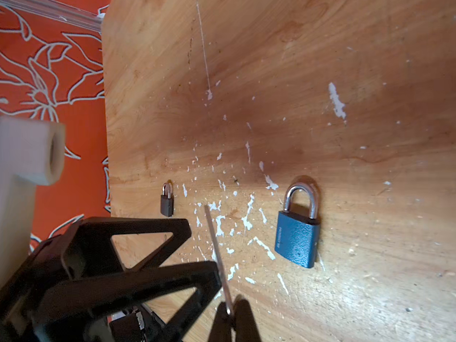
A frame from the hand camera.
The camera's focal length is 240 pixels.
If the frame were rotated by two half-turns, where would the lock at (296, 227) sit relative to the dark padlock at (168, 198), right or left?
Right
Cutting the photo along a vertical line between the dark padlock and the lock, which half, right or left, would the lock end up in?
Right
If the lock is ranked as more distant from the camera than the dark padlock, is that ranking wrong or correct?
Wrong
